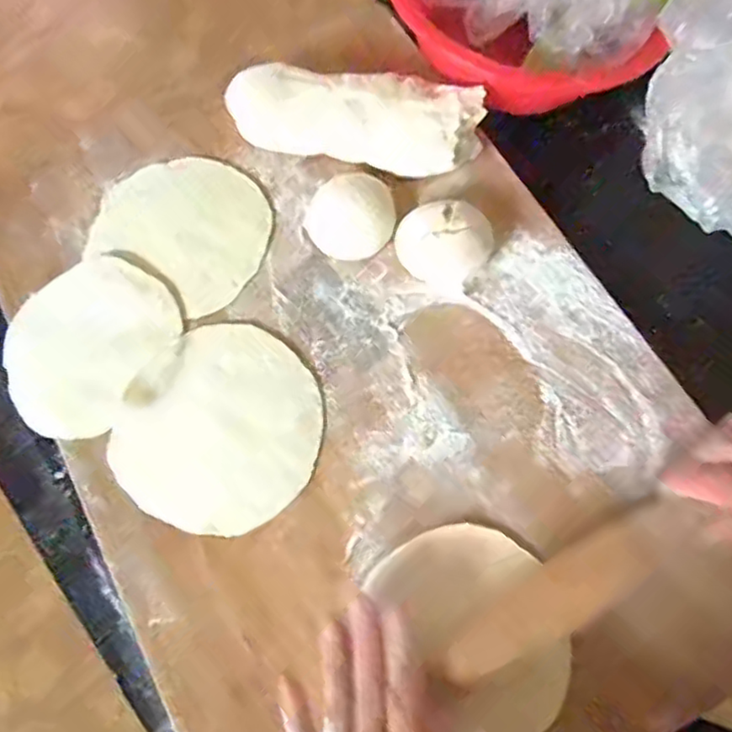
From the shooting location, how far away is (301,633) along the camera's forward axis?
396mm

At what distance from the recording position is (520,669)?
38.0 cm

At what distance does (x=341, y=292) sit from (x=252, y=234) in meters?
0.085

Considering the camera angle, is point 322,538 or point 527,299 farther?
point 527,299

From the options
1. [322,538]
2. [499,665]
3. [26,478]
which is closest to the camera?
[499,665]

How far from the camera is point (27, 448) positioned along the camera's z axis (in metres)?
0.476

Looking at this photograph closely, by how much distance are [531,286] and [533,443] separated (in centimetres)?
12.0

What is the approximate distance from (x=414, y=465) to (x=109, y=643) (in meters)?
0.234

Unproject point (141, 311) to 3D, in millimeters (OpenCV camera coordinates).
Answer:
(-165, -40, 476)

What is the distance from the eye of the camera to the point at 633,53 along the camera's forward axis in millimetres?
473

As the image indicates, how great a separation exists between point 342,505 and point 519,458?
4.88 inches

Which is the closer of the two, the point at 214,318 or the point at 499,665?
the point at 499,665

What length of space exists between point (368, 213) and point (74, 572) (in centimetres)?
33.1

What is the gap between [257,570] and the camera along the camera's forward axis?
1.365ft

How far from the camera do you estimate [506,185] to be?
1.652 feet

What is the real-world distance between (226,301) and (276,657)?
24.9 centimetres

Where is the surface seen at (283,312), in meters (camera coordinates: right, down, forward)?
(-0.061, -0.040, 0.483)

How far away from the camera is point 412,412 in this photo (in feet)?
1.491

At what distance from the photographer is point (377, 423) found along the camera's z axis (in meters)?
0.451

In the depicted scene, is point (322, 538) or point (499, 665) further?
point (322, 538)

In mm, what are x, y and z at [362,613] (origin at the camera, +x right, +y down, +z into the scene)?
(-2, 145, 379)

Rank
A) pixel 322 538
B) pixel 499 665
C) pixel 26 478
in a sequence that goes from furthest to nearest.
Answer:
1. pixel 26 478
2. pixel 322 538
3. pixel 499 665

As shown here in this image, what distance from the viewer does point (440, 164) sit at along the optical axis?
0.494 m
